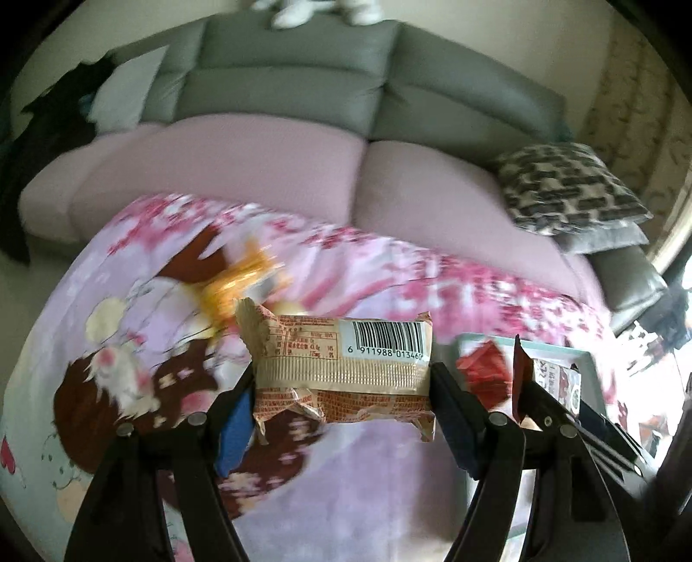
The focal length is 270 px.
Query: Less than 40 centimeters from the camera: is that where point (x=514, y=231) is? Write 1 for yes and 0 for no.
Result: 0
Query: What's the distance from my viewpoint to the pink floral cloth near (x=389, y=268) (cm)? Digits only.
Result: 34.4
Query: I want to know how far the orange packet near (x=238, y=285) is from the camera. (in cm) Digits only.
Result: 22.7
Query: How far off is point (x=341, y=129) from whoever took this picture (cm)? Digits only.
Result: 74.6
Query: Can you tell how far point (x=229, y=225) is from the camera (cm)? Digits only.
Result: 33.6
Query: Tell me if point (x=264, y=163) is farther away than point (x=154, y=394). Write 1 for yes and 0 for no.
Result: 1
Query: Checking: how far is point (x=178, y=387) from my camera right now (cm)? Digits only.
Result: 20.0
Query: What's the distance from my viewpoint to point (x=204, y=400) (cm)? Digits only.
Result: 20.2
